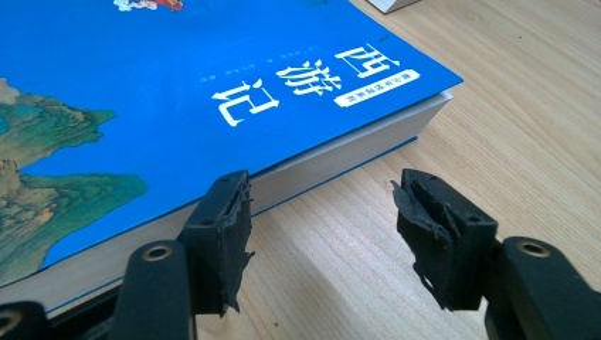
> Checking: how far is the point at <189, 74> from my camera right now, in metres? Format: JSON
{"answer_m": 0.136}
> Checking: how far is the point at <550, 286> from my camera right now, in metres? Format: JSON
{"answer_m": 0.053}
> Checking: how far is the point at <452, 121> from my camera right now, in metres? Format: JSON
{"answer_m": 0.196}
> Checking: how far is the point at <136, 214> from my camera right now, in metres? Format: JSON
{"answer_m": 0.097}
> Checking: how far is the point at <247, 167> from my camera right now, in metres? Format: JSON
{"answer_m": 0.110}
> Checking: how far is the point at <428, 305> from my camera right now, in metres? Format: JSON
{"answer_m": 0.134}
